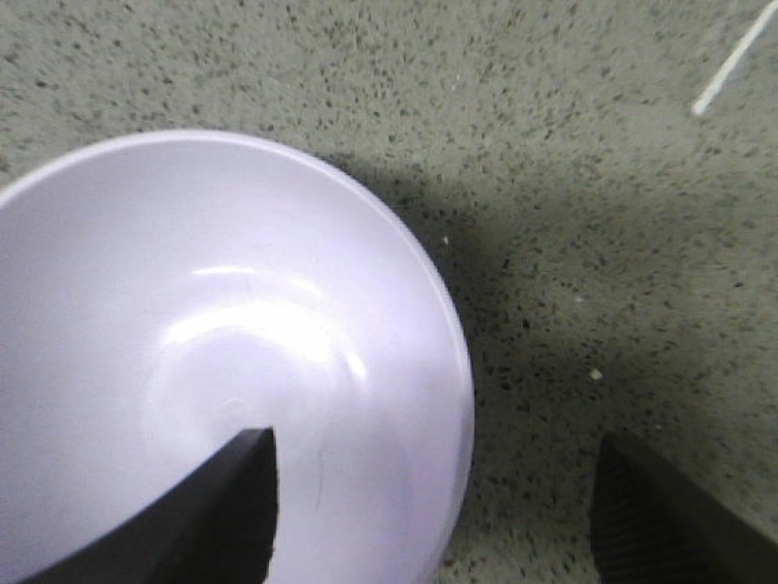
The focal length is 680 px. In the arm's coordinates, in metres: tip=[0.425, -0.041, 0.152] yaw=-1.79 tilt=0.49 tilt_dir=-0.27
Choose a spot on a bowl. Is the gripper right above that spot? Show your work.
Bowl: at (207, 286)
Spot straight below the gripper: (434, 458)
Gap right in the image ≈ -0.065 m
Gap up in the image ≈ 0.045 m
Image right, in the arm's axes = (cos(yaw), sin(yaw)) = (cos(-1.79), sin(-1.79)) = (-0.217, -0.976)
Image up, in the arm's axes = (-sin(yaw), cos(yaw)) = (0.976, -0.217)
Move = gap right × image right + gap up × image up = -0.065 × (-0.217, -0.976) + 0.045 × (0.976, -0.217) = (0.058, 0.054) m
Goal = tip + move = (0.425, -0.041) + (0.058, 0.054) = (0.483, 0.013) m
Length of the move = √(0.058² + 0.054²) = 0.079 m
Lined up (within 0.02 m)? 0.079 ≥ 0.02, so no
